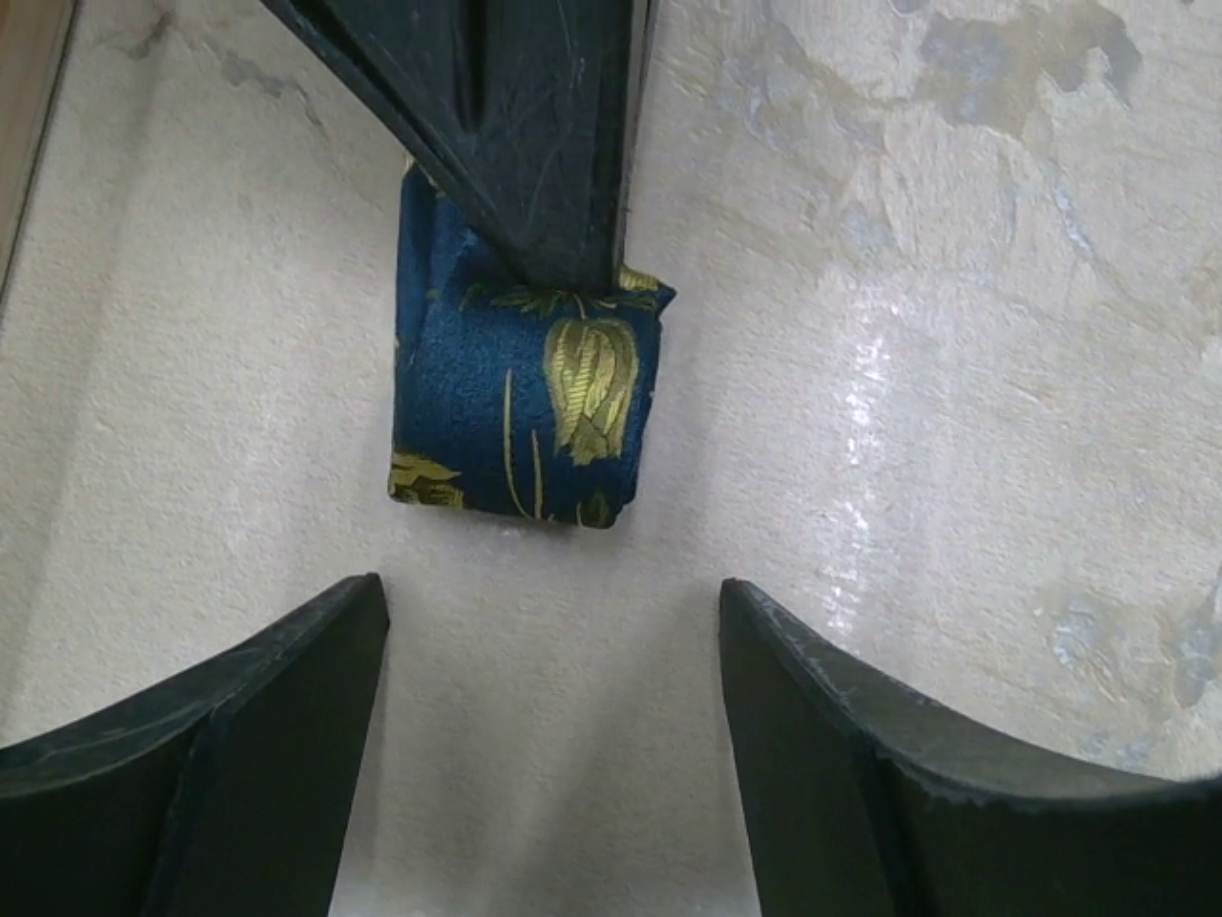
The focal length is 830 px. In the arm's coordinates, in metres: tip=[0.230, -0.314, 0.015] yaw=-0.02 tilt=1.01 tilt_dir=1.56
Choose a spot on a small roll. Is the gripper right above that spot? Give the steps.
Small roll: pixel (526, 363)
Where the gripper would land: (550, 598)
Offset right in the picture ~ -0.004 m
Offset up in the picture ~ 0.039 m
Picture right, in the arm's axes = (cos(yaw), sin(yaw)) = (cos(-0.02), sin(-0.02)) = (1.000, -0.020)
Picture up, in the arm's axes = (-sin(yaw), cos(yaw)) = (0.020, 1.000)
Move = offset right * picture right + offset up * picture up = -0.004 * (1.000, -0.020) + 0.039 * (0.020, 1.000) = (-0.003, 0.039) m
Goal = tip + move = (0.230, -0.314) + (-0.003, 0.039) = (0.227, -0.275) m
Length of the move = sqrt((-0.003)**2 + 0.039**2) = 0.039 m
Lined up (within 0.02 m)? 0.039 >= 0.02, so no
